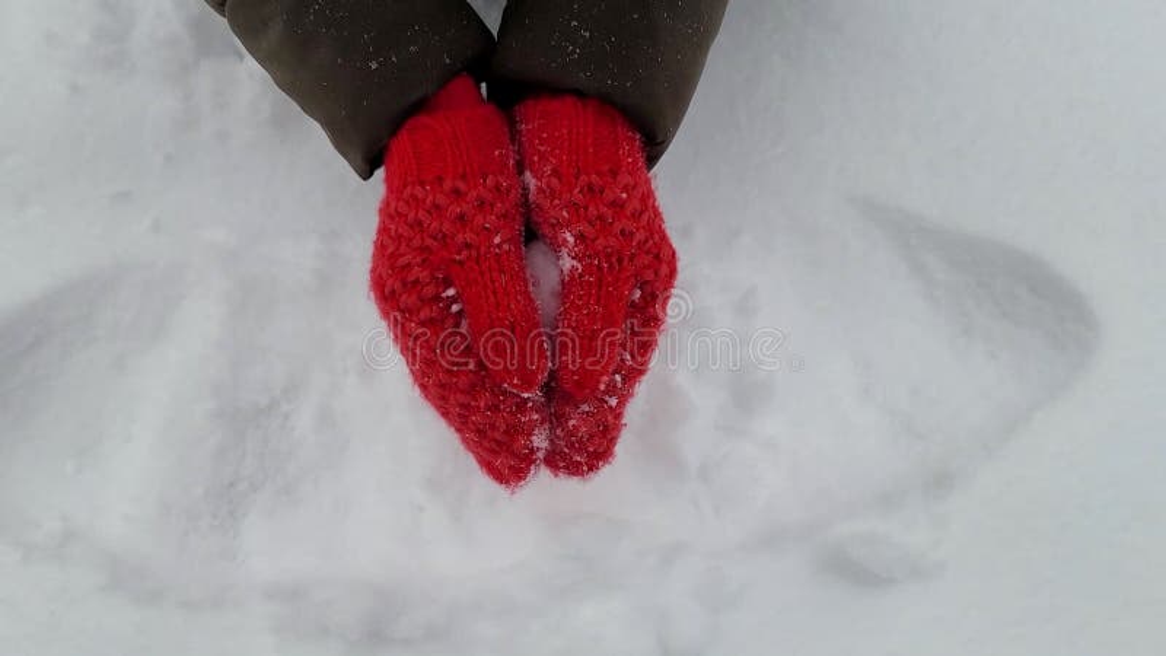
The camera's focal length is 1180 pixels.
Prompt: From where this photo was taken, how far away is the red knitted mitten near (x=462, y=277)?
1) 202.6 cm
2) 59.7 cm
3) 32.4 cm
4) 109.9 cm
Response: 2

Prompt: At what distance from the camera does point (x=579, y=309) appear?
1) 60.1 cm
2) 125.7 cm
Response: 1

Prompt: Estimate how far from the lens point (x=385, y=371) is.
1) 16.8 cm
2) 72.0 cm
3) 34.8 cm
Response: 2

Prompt: Please report the distance between the lens and point (x=892, y=238).
1) 385.2 cm
2) 128.0 cm
3) 73.8 cm
4) 222.1 cm
Response: 3

